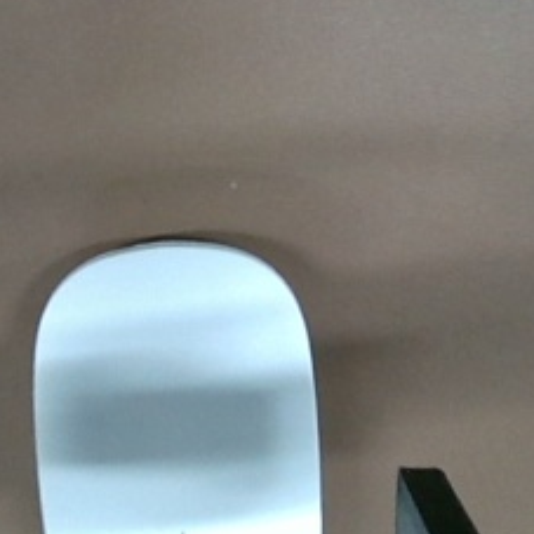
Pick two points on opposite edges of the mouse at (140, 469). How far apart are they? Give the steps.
Actual size ≈ 6.0 cm
Edge pixels: (37, 472), (321, 466)
Size in pixels = √((321 − 37)² + (472 − 466)²) = 284 px
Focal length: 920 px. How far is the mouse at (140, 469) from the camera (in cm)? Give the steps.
Distance from the camera = focal length × actual size ÷ size in pixels = 920 × 6.0 ÷ 284 = 19.4 cm
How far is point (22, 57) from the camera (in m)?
0.184
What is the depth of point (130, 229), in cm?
19.4
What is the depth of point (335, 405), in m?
0.206
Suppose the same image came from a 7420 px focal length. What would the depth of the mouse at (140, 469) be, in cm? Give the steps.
Distance from the camera = focal length × actual size ÷ size in pixels = 7420 × 6.0 ÷ 284 = 156.8 cm
